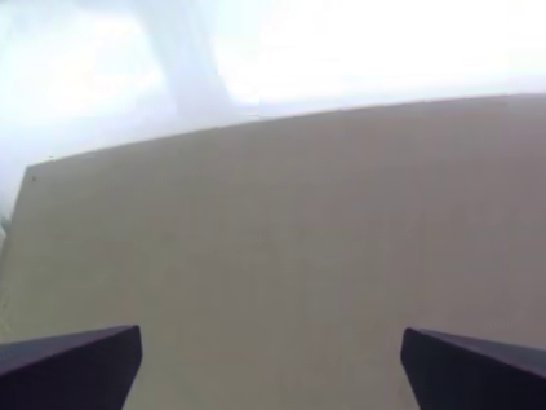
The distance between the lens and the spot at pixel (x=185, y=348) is 0.368 metres.
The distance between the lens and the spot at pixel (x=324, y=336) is 0.355 metres.
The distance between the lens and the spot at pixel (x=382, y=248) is 0.389 metres.
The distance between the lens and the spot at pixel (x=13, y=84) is 0.678 metres.
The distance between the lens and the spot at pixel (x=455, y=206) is 0.401 metres.
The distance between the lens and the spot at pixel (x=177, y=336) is 0.375 metres.
